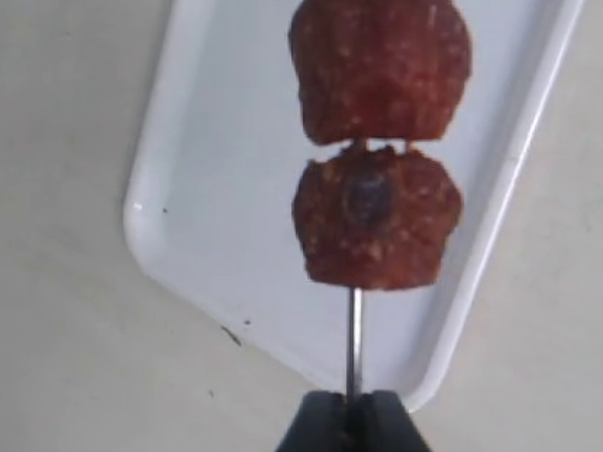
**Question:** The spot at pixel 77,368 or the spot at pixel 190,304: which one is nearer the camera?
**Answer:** Should be the spot at pixel 190,304.

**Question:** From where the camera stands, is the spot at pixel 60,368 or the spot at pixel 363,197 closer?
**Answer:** The spot at pixel 363,197, by the look of it.

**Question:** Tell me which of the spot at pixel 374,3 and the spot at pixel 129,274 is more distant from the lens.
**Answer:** The spot at pixel 129,274, it's more distant.

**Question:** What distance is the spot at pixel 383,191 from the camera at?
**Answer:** The camera is 100 mm from the spot at pixel 383,191.

